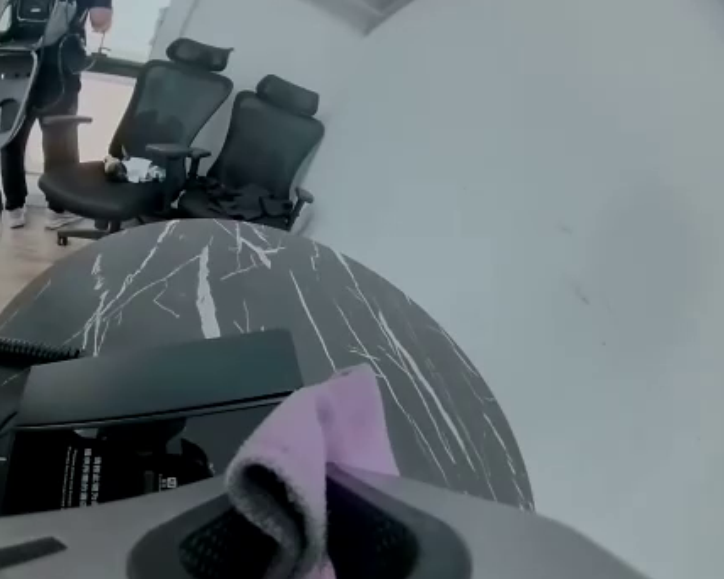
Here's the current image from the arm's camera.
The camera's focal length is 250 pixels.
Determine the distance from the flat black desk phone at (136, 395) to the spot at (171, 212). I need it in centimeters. 113.8
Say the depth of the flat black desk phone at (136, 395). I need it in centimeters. 9.4
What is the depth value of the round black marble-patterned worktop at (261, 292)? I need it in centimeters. 33.3
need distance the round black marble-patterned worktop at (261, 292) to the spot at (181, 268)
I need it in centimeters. 11.1
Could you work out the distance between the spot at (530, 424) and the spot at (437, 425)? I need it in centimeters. 30.0
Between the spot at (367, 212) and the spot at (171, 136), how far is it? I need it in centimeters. 95.2
